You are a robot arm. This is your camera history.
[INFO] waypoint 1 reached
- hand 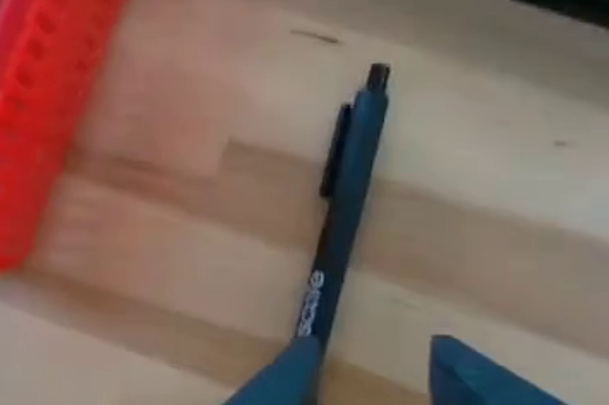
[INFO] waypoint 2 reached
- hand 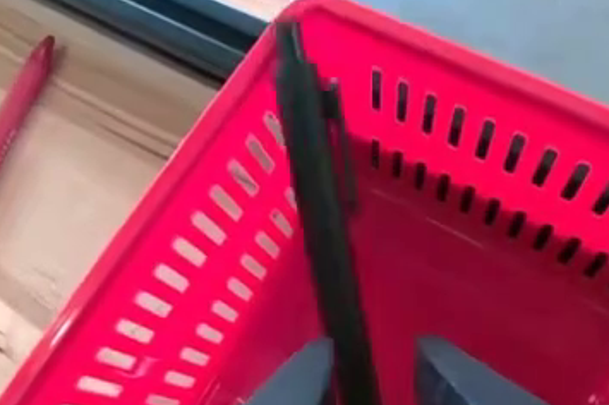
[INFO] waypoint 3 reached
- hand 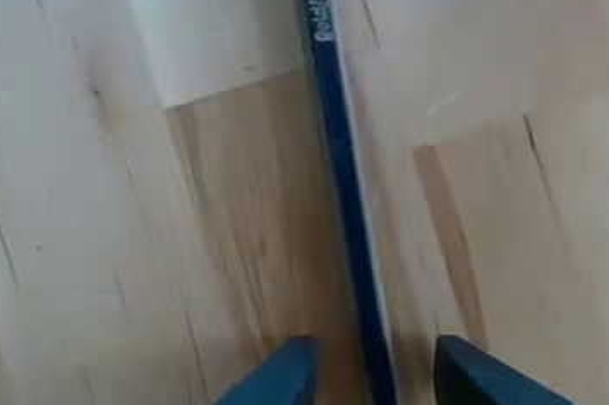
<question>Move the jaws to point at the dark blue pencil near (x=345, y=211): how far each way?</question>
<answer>0.01m left / 0.03m up</answer>
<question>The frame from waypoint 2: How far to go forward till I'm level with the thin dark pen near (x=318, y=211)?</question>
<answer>0.01m</answer>
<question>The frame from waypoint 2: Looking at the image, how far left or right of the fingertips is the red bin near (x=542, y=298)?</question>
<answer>0.05m right</answer>
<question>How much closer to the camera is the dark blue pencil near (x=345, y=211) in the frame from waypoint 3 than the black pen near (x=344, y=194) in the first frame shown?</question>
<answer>0.06m</answer>
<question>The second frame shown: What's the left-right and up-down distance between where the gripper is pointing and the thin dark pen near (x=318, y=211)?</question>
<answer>0.01m left / 0.03m up</answer>
